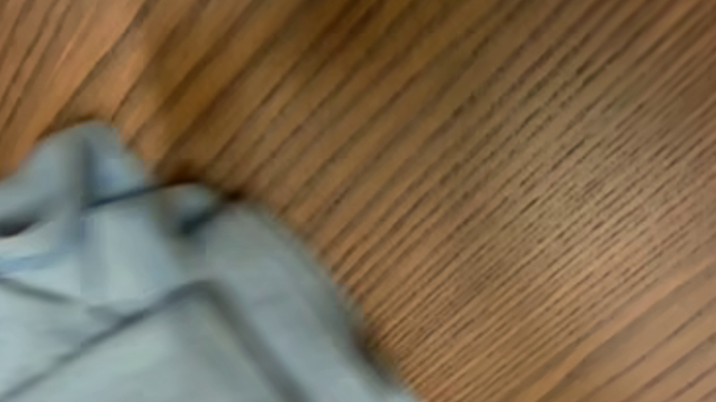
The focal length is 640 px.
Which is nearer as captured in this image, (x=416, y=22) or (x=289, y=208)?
(x=416, y=22)

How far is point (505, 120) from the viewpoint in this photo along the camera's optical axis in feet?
0.539

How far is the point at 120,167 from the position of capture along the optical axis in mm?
167

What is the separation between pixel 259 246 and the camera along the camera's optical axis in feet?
0.588

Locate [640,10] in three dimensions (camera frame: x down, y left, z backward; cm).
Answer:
(-4.3, -6.5, -15.3)

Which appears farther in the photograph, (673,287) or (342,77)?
(673,287)

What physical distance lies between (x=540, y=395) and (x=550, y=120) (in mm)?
95

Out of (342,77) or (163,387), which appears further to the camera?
(163,387)

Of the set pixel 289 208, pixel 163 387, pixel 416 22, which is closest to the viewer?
pixel 416 22

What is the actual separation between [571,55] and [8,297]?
17.0cm

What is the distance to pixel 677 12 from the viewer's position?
15.4 cm

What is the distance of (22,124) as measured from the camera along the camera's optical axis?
161 mm

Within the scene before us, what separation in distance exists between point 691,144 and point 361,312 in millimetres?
99

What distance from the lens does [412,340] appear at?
0.196 m

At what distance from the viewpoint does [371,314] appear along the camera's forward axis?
19.1 centimetres

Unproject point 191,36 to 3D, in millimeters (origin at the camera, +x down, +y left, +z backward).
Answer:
(-39, 40, -153)

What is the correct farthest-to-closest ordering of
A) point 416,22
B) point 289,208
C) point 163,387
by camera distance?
1. point 163,387
2. point 289,208
3. point 416,22

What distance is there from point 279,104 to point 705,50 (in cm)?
10.2

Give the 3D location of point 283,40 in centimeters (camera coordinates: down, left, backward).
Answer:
(-3.8, 1.8, -15.4)

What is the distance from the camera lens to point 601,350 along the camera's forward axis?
0.655ft

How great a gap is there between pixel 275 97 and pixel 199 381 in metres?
0.100

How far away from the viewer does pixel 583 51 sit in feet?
0.515

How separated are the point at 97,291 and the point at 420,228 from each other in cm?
9.7
